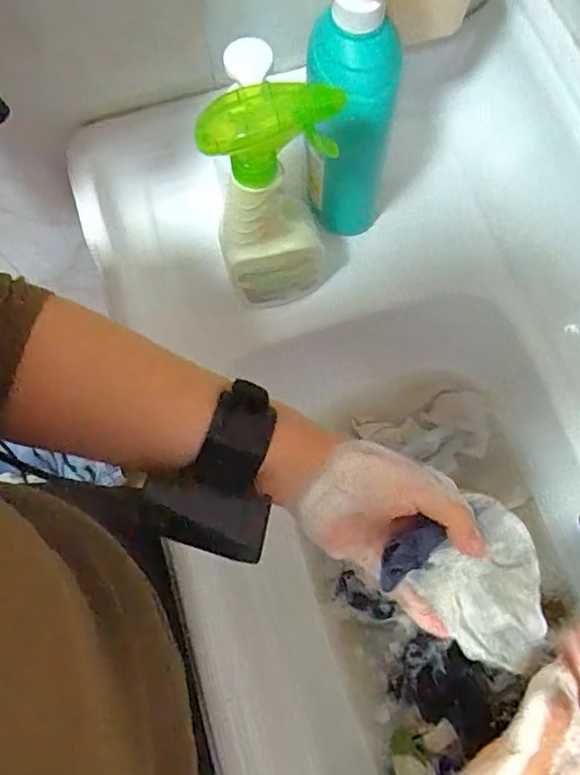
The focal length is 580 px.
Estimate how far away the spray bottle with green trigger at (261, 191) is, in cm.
44.8
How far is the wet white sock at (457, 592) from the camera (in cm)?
34.0
